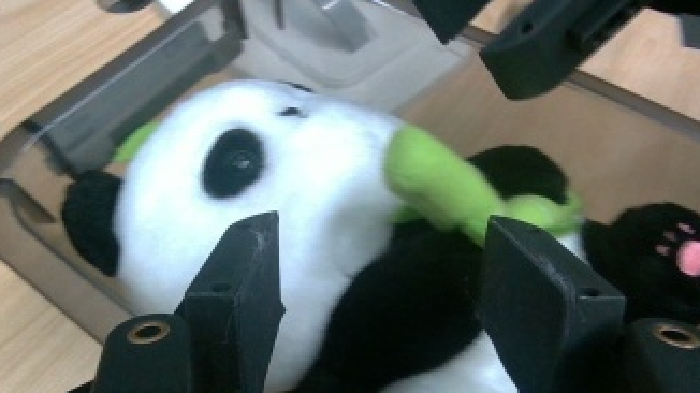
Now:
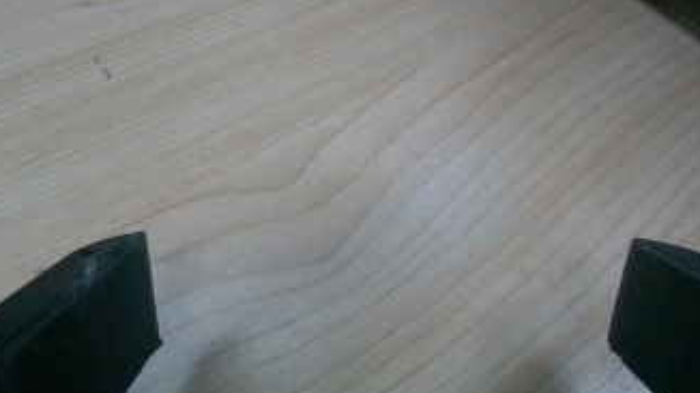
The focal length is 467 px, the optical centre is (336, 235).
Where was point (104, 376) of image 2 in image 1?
on the gripper
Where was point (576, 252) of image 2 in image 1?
out of view
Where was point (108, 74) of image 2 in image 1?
out of view
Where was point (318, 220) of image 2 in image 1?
out of view
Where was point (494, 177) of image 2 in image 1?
out of view
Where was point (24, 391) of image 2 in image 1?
on the gripper
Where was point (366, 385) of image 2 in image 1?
out of view
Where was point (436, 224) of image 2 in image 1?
out of view
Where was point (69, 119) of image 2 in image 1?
out of view
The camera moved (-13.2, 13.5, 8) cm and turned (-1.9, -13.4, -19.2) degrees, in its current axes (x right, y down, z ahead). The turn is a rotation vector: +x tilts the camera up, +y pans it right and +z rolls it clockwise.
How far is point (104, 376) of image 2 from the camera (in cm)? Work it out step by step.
Match in image 1: it moves with the camera, so can't triangulate
Depth ≈ 7.3 cm
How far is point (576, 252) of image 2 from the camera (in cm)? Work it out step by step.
Match in image 1: out of view, so can't triangulate
Depth ≈ 11.9 cm
